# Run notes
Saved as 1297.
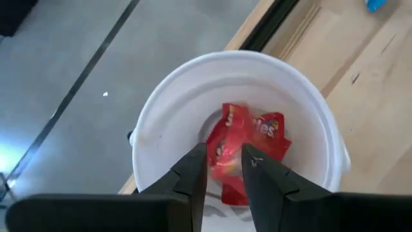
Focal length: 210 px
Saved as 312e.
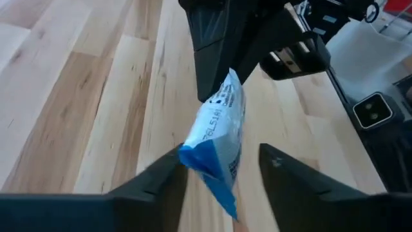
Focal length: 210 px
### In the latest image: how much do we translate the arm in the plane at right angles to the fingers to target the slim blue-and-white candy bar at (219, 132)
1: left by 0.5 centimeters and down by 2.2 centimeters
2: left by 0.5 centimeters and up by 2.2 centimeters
2

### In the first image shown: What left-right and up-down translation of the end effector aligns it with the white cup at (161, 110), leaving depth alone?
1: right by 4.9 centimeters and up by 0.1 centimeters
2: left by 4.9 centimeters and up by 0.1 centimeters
2

